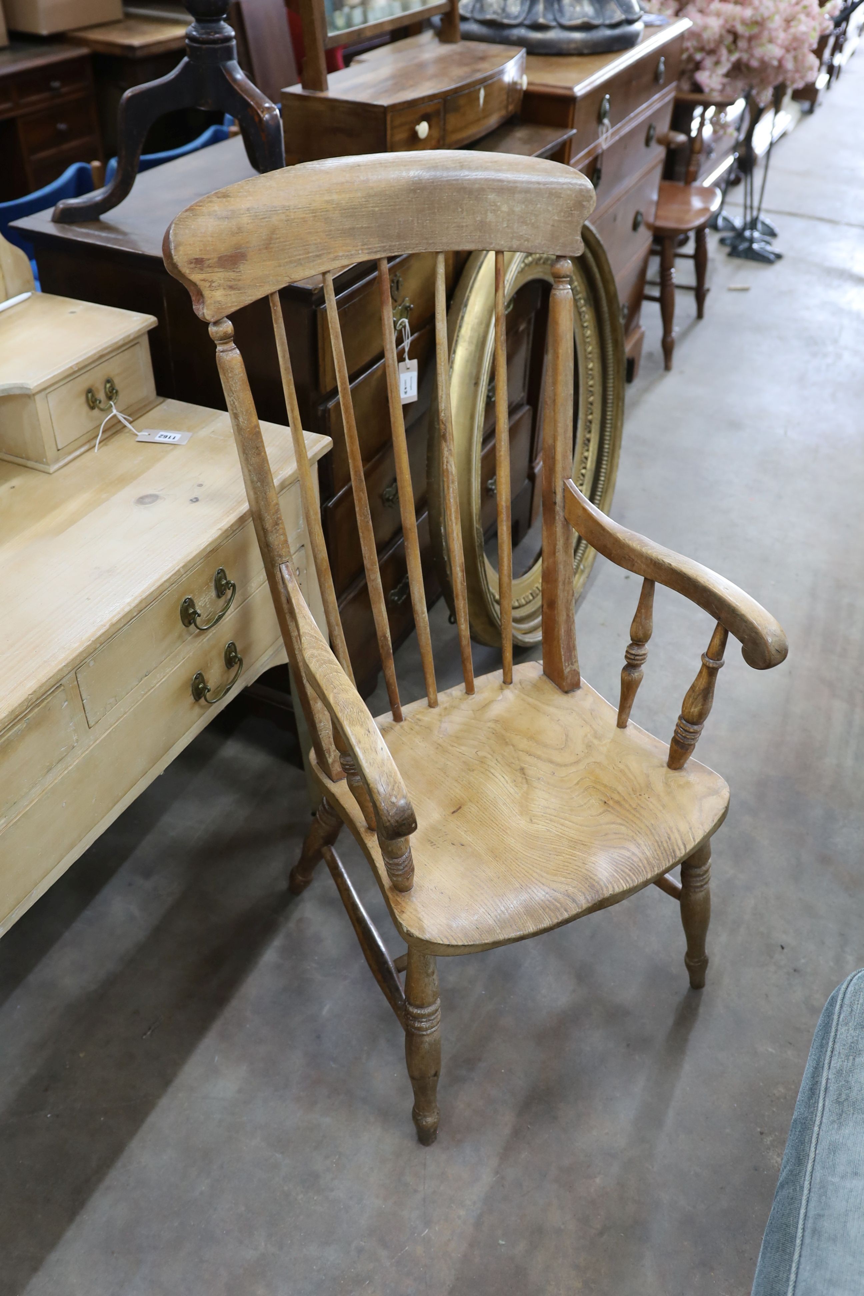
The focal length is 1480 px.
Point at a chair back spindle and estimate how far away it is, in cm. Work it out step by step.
Location: (363, 499)
Edges: (328, 270), (394, 717)
Span in pixels = √((394 - 328)² + (717 - 270)²) = 452 px
Actual span ≈ 60.8 cm
Distance from the camera = focal length × actual span / span in pixels = 1480 × 60.8 / 452 = 199.1 cm
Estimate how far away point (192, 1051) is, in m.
2.198
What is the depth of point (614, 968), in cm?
233.4
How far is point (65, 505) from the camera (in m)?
2.019
